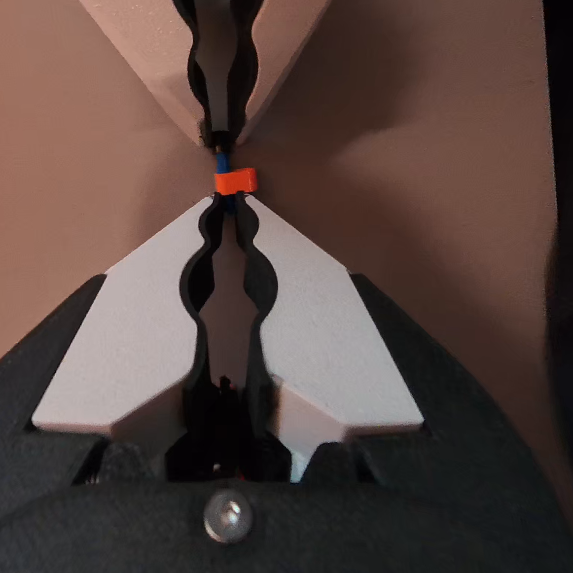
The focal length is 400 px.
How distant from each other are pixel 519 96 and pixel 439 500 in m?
0.147

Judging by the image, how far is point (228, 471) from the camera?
17.3cm

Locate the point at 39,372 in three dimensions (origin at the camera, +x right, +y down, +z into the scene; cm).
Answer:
(-4.5, 1.5, 6.8)

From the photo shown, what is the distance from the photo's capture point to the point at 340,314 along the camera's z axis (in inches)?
3.44

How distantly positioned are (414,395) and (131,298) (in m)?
0.059

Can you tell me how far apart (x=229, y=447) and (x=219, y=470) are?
1.0cm

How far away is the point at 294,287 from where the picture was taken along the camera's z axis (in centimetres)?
9.3

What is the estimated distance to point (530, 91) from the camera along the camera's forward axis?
0.151 meters

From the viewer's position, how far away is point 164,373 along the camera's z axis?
7.1 centimetres

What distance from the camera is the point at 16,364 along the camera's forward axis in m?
0.069

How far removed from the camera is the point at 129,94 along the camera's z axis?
0.429ft

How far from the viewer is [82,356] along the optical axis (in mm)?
72

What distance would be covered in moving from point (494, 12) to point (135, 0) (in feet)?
0.411

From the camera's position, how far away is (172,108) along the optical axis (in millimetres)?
113

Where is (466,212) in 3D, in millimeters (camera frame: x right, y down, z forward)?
(67, -30, 163)

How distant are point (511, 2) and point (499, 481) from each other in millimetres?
153

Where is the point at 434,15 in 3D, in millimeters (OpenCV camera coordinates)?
(50, -95, 137)
